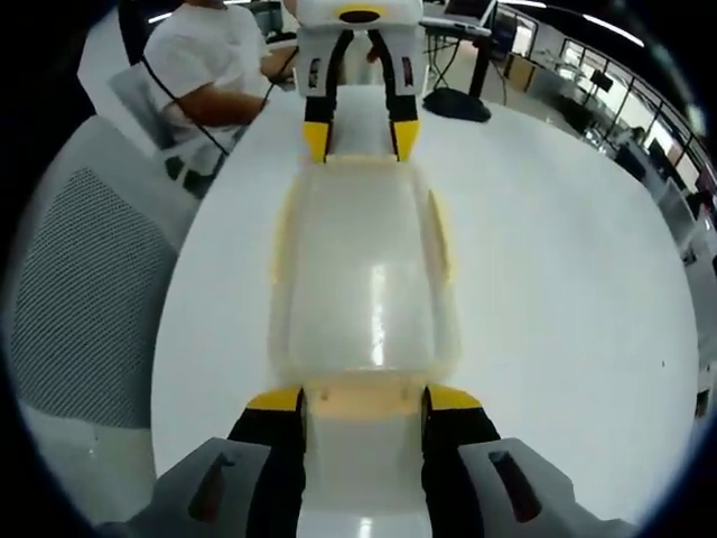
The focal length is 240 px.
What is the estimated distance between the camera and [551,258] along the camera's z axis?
16.3cm

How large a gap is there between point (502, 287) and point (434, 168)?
12.9cm

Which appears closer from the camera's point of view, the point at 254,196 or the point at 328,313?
the point at 328,313

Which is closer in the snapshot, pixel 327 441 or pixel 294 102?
pixel 327 441

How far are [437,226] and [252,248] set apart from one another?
0.142m

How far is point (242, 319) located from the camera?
0.469 feet

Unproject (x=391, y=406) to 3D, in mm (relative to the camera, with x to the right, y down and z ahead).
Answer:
(15, 69, 113)

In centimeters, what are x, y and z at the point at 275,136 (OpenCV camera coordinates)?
(-10.6, -17.0, 23.8)

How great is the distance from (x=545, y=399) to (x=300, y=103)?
44.7 centimetres

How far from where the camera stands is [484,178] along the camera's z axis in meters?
0.203

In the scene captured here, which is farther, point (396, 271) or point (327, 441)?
point (396, 271)

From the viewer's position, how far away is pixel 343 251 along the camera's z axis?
0.535 ft

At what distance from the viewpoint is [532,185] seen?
0.205 metres

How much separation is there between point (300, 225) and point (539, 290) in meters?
0.195

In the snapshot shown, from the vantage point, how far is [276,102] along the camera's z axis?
0.958 ft

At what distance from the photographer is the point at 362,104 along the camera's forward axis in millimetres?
272

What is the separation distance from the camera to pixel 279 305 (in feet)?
0.483

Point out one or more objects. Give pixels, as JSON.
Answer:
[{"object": "person", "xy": [207, 62]}]
